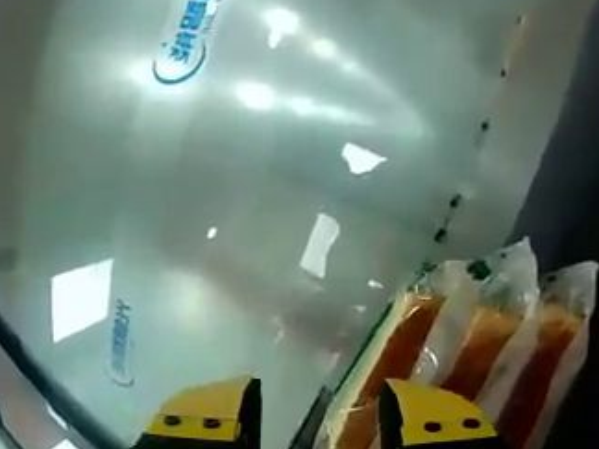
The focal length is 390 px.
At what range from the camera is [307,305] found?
1.814 feet

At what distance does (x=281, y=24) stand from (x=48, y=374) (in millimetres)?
1081

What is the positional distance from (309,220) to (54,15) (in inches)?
28.63

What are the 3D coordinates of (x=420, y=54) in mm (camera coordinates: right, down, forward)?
(149, -208, 434)

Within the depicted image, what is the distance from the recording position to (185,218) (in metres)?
0.598

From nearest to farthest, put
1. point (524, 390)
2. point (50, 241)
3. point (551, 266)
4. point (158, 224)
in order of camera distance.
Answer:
point (524, 390)
point (551, 266)
point (158, 224)
point (50, 241)

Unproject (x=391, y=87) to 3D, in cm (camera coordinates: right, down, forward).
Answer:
(11.3, -16.8, 45.5)

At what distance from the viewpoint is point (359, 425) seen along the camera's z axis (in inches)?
6.65

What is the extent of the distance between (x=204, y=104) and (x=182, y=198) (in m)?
0.150

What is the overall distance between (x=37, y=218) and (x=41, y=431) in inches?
37.49

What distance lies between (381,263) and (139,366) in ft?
1.772

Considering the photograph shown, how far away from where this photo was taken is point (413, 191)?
18.60 inches

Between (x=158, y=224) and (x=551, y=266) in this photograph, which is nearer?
(x=551, y=266)

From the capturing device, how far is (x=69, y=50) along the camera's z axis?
644 mm

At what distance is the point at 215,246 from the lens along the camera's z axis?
0.588 m

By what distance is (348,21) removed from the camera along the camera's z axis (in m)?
0.455

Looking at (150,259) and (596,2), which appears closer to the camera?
(596,2)

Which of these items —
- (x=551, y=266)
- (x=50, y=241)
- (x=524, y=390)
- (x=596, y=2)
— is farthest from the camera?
(x=50, y=241)

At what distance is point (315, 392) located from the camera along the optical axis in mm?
580

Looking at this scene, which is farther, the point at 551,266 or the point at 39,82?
the point at 39,82

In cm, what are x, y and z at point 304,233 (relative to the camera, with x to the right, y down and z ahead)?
(0.6, 1.3, 53.3)

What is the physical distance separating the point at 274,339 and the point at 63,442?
3.512ft

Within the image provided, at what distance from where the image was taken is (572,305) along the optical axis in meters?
0.150
